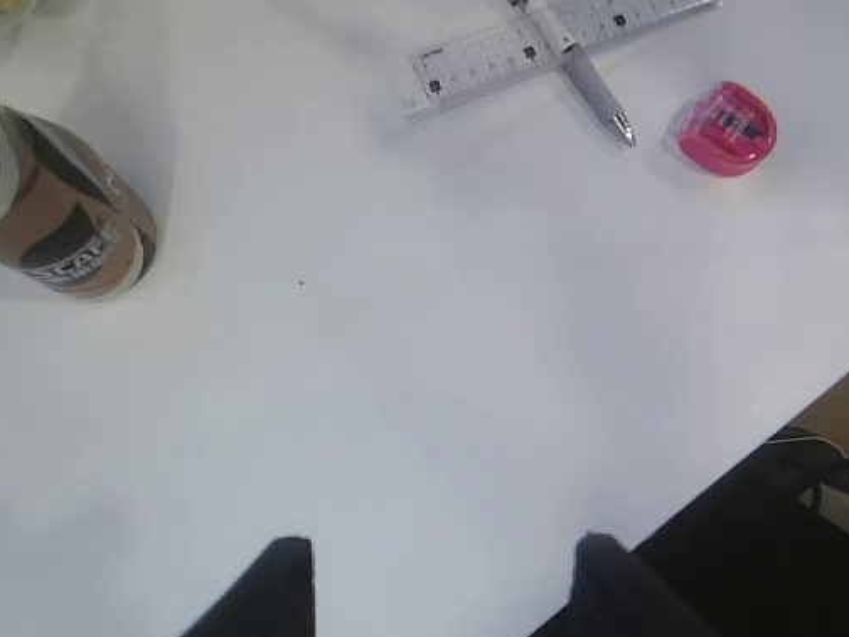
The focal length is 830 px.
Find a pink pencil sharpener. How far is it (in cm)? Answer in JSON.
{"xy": [731, 130], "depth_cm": 38.9}
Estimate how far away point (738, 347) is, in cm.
39.6
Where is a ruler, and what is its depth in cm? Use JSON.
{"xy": [457, 71], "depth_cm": 40.8}
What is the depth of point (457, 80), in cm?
40.7
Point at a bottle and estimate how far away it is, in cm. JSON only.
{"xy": [19, 184], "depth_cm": 28.0}
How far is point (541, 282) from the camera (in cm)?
39.7
